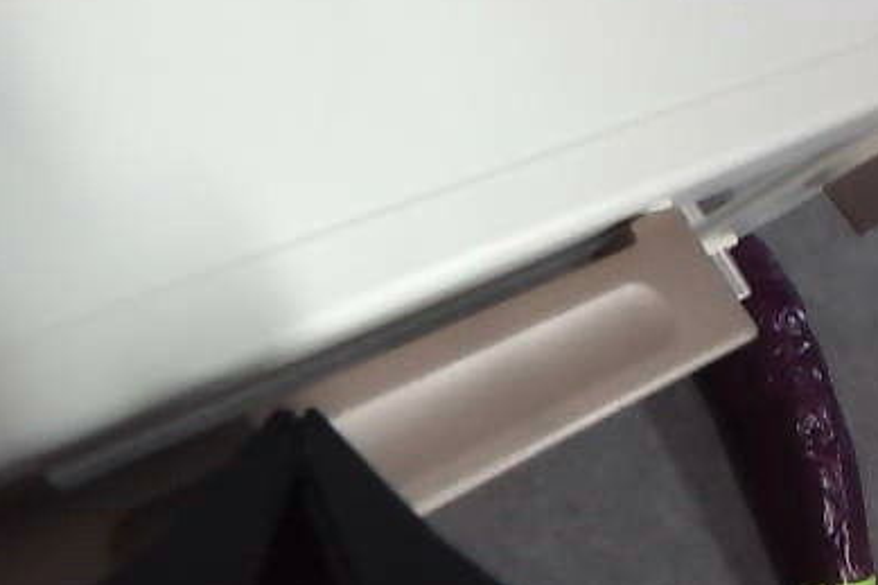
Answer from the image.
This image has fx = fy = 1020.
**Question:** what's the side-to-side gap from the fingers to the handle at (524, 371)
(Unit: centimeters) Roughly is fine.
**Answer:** Right by 3cm.

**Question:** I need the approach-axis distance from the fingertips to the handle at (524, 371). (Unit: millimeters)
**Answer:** Around 32mm.

